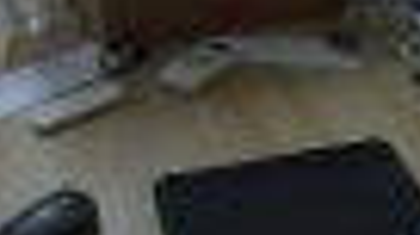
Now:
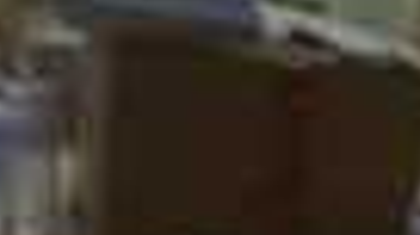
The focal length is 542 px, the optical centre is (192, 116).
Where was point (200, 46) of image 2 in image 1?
out of view
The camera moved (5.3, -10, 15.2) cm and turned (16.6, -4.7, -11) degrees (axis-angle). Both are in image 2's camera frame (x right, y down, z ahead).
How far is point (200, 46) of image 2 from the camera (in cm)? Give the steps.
Match in image 1: out of view, so can't triangulate
Depth by eye ≈ 53.8 cm
